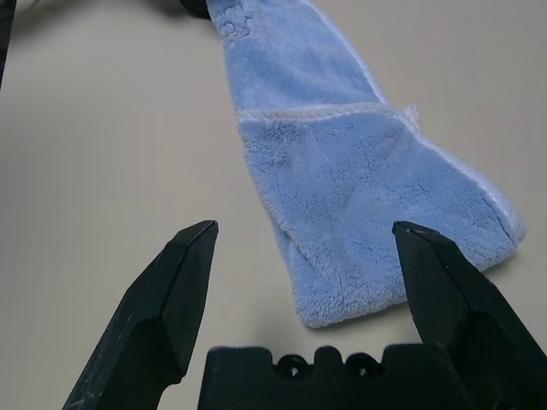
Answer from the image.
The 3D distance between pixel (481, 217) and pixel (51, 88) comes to 32 cm.
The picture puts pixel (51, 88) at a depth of 26 cm.
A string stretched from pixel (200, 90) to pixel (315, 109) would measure 9 cm.
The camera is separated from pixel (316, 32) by 29 cm.
